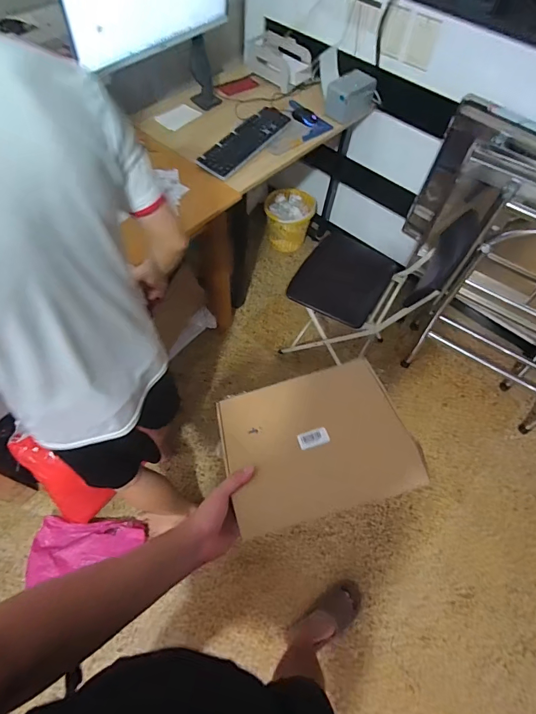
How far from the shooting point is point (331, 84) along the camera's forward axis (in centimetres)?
146.0

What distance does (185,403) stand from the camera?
5.391ft

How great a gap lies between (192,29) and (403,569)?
77.50 inches

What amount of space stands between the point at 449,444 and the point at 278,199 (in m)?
1.406

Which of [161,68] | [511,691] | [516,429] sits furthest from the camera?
[161,68]

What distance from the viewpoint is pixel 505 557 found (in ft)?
4.664

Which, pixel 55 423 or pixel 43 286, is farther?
pixel 55 423

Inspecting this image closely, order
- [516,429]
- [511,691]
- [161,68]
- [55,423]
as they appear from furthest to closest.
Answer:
[161,68]
[516,429]
[511,691]
[55,423]

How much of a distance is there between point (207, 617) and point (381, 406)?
3.399ft

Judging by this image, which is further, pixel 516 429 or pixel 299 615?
pixel 516 429

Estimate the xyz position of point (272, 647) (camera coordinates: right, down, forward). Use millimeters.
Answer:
(14, 932, 1270)

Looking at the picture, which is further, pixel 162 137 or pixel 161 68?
pixel 161 68

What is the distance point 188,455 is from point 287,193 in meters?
1.373

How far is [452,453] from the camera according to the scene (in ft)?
5.373

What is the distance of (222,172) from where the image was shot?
4.214 feet

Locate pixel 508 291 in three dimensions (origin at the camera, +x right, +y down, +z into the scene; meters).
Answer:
(0.938, -0.257, 1.545)

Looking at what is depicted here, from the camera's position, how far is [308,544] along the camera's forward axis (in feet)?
4.628

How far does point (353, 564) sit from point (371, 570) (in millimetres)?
65

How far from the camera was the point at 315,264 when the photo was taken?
59.04 inches

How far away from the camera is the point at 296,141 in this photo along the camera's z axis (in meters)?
1.393

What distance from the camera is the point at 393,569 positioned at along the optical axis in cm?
139.3

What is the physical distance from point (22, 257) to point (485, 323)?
1831mm

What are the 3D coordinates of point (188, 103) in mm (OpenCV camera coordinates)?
(-300, -959, 1498)
